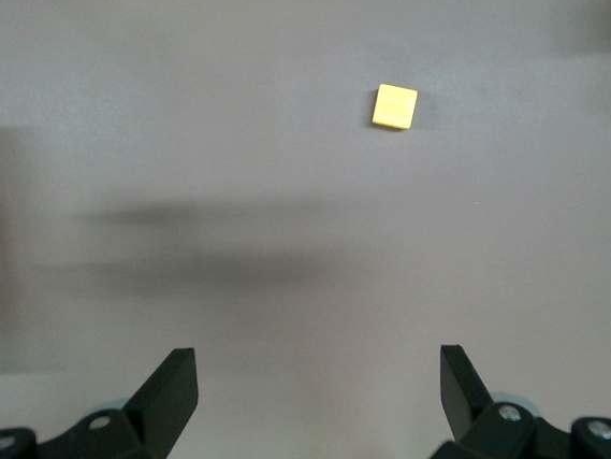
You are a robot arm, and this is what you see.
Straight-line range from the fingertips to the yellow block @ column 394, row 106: 42.1 centimetres.
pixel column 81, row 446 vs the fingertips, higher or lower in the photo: Lower.
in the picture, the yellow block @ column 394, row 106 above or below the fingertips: Above.
